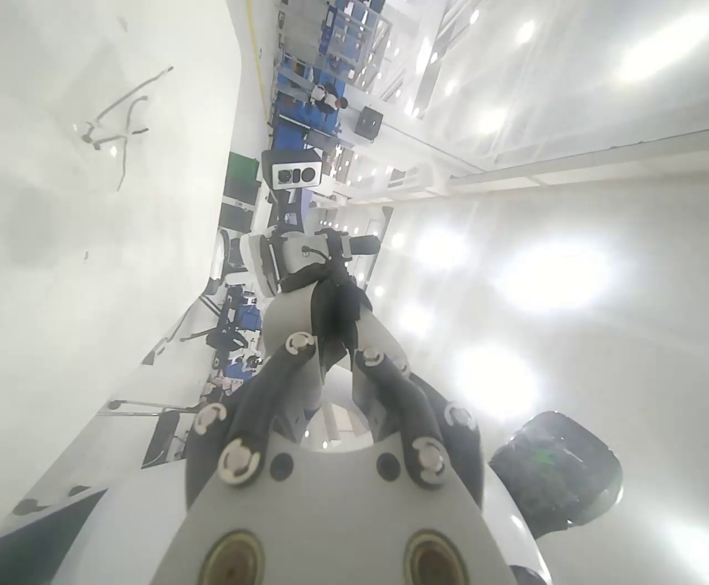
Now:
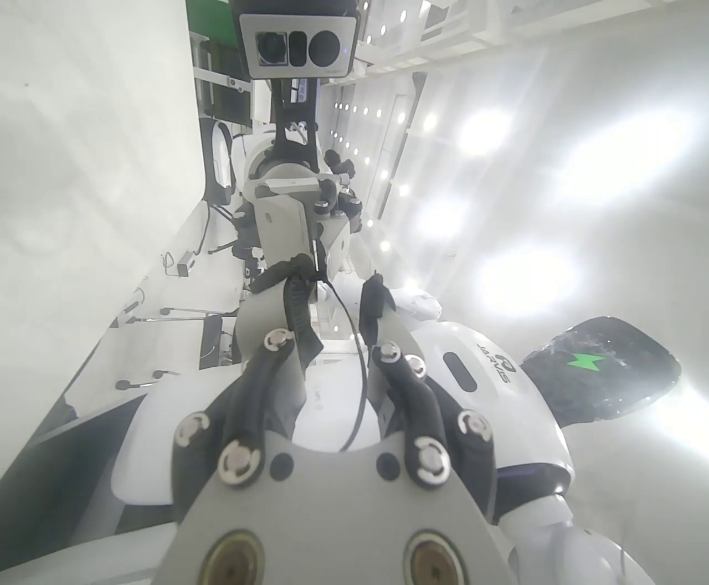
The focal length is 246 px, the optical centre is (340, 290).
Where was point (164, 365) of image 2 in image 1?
[91, 477]
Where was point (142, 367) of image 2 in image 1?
[63, 479]
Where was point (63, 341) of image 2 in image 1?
[73, 413]
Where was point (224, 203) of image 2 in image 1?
[210, 293]
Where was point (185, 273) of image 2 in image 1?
[150, 361]
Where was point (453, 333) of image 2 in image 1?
hidden
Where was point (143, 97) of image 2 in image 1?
[187, 226]
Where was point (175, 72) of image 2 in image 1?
[210, 209]
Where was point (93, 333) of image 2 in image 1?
[94, 409]
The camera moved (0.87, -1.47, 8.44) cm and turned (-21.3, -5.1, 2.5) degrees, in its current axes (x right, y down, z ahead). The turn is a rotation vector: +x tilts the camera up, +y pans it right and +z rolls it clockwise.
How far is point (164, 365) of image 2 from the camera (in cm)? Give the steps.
Same point in image 1: (91, 477)
Lens distortion: small
With the camera's turn undone = (91, 477) rotated by (21.3, 5.1, -2.5) degrees = (173, 360)
Shift in x = 173 - 164 = 9 px, too small to triangulate
Depth ~ 194.3 cm
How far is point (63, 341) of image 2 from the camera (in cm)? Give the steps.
Same point in image 1: (73, 413)
Lens distortion: small
With the camera's turn undone = (73, 413) rotated by (21.3, 5.1, -2.5) degrees = (143, 316)
Shift in x = 143 - 63 = 80 px
Pixels from centre = 143 - 340 = -197 px
Depth = (focal length * move right - pixels from centre * move ahead) / shift = (246 * 0.87 - (-197) * 8.44) / 80 = (214.02 - (-1662.68)) / 80 = 1876.7 / 80 = 23.5 cm
